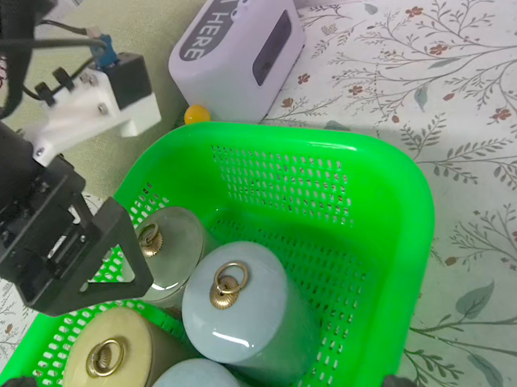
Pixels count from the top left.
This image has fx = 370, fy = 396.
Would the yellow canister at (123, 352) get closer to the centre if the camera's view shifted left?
yes
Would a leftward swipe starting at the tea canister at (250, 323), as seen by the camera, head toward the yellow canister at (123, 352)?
yes
